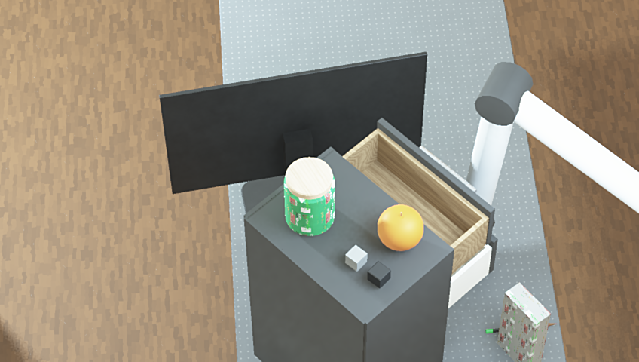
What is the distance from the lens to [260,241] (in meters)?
3.06

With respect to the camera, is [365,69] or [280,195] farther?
[365,69]

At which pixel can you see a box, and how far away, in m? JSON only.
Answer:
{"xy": [523, 326], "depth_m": 3.317}

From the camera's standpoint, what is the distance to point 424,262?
118.12 inches

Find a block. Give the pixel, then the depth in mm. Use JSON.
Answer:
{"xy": [379, 274], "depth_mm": 2954}

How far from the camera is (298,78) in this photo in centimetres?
328.6

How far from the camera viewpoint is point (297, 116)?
3.38 meters

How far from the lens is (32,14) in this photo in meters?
5.01

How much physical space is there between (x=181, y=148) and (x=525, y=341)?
2.493ft

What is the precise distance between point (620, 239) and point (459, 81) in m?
0.94

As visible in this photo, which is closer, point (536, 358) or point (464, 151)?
point (536, 358)

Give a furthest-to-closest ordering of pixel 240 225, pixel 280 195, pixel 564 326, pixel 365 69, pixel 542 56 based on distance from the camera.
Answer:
1. pixel 542 56
2. pixel 564 326
3. pixel 240 225
4. pixel 365 69
5. pixel 280 195

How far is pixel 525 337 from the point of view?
333.6cm

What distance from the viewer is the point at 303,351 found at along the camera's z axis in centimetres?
323.3

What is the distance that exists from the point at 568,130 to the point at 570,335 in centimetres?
140.2

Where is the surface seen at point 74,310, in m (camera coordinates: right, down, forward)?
(-0.623, 0.328, 4.443)

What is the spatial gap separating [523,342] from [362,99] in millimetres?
562

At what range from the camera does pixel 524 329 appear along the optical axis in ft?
10.90

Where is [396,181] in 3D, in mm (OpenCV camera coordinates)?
(143, 1, 3240)
